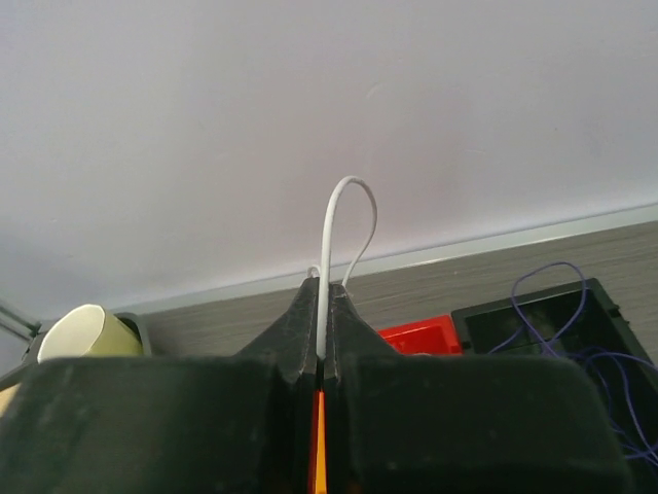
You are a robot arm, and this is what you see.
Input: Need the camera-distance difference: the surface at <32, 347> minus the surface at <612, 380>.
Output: The surface at <32, 347> is 0.353 metres farther back.
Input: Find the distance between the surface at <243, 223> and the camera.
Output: The camera is 0.499 metres from the surface at <243, 223>.
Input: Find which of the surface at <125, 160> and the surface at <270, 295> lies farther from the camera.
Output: The surface at <270, 295> is deeper.
